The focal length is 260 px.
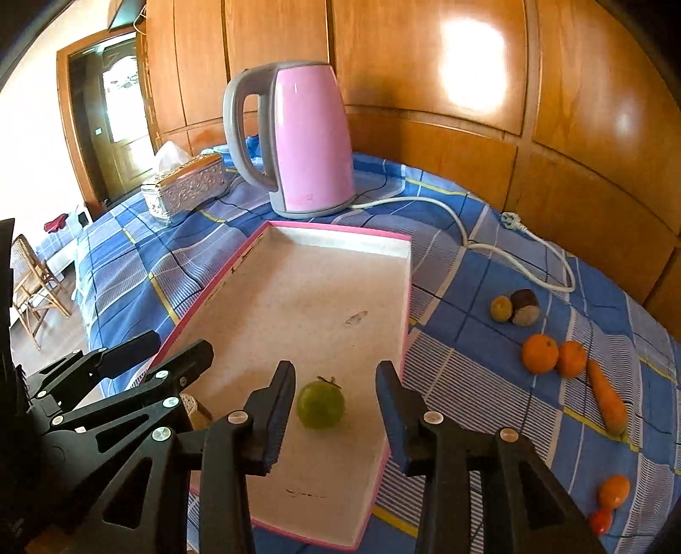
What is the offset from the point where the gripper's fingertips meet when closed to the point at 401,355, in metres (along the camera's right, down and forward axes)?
(0.046, 0.005, 0.049)

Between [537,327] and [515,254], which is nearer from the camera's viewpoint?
[537,327]

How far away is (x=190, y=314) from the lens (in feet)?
0.710

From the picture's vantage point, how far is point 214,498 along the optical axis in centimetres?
4.3

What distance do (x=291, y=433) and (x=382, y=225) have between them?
276 millimetres

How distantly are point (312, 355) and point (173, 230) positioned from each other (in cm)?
40.0

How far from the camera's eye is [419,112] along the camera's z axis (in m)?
0.367

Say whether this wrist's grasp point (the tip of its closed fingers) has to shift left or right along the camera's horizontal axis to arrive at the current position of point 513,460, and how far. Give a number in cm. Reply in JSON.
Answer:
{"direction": "right", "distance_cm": 5.0}

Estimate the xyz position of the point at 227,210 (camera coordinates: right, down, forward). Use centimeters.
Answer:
(-20.0, -16.2, 44.1)

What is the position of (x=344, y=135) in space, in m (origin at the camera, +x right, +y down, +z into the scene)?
(0.014, -0.233, 0.328)

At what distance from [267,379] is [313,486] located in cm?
9.2

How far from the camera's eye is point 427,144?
398 mm

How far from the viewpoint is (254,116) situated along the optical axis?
0.587 meters

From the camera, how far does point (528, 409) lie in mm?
167

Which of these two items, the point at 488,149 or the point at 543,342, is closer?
the point at 543,342

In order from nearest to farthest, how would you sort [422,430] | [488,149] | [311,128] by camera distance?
[422,430]
[311,128]
[488,149]

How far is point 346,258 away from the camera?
0.303 metres

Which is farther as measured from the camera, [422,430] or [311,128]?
[311,128]

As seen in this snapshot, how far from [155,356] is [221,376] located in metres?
0.059

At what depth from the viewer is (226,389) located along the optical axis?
0.190 m

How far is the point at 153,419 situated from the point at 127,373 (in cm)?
19.6

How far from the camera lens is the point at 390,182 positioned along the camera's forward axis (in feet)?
1.527

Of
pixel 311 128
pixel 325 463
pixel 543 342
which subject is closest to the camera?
pixel 325 463

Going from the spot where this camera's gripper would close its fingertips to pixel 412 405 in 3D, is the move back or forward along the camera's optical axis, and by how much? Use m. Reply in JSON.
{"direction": "back", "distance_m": 0.045}

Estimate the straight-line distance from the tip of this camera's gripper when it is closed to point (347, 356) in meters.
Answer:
0.084

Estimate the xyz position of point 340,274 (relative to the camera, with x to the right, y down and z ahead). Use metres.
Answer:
(0.006, -0.025, 0.285)

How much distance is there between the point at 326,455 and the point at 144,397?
12.1cm
